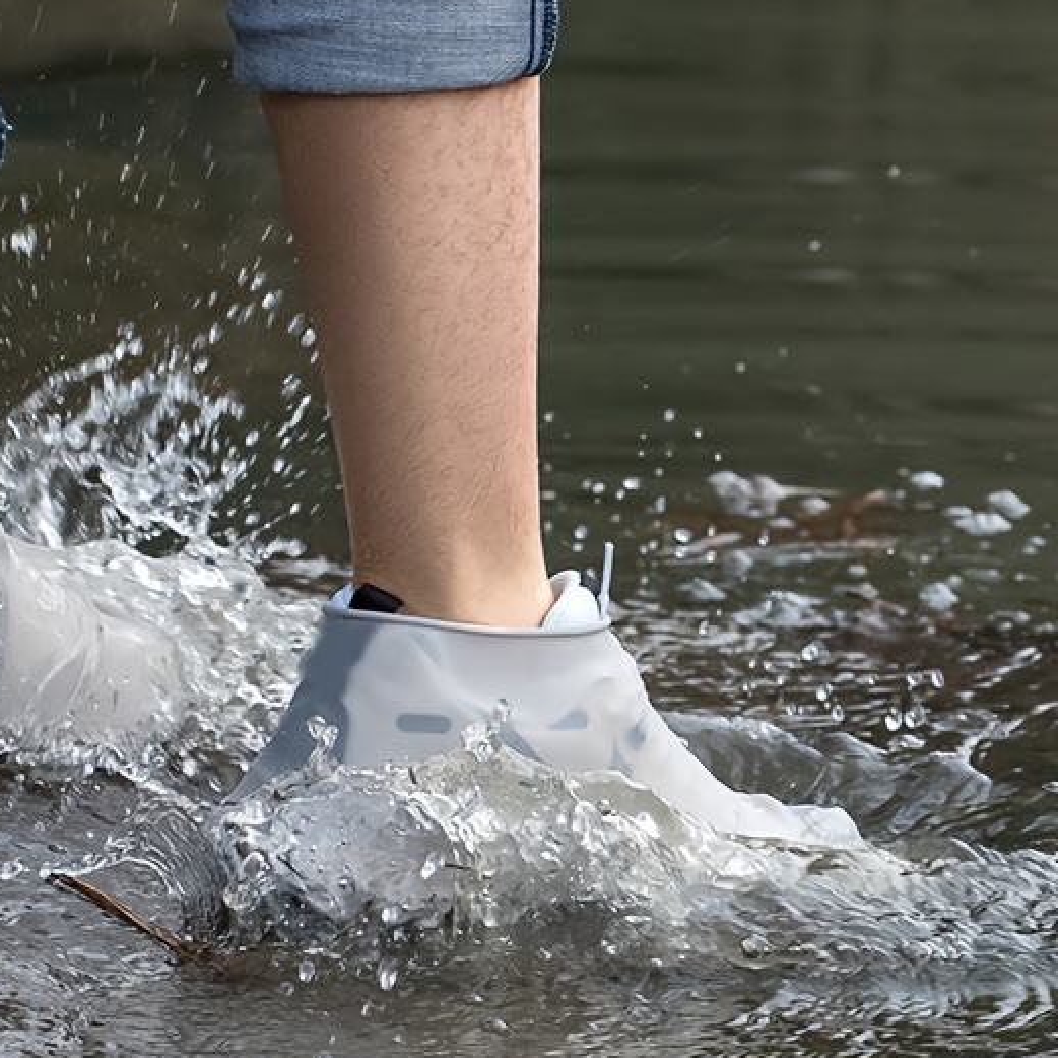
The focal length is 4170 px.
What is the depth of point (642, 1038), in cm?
177.9
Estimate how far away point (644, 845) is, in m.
1.894
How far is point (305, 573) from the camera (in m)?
2.615
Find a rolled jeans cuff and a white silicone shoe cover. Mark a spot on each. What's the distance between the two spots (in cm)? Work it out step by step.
Rolled jeans cuff: pixel (397, 21), depth: about 186.2 cm
White silicone shoe cover: pixel (498, 693), depth: about 190.0 cm
Gap across the image: about 30.6 cm
Depth gap = 190.0 - 186.2 = 3.8 cm
Distance = sqrt(gap across the image^2 + depth gap^2) = sqrt(30.6^2 + 3.8^2) = 30.8 cm
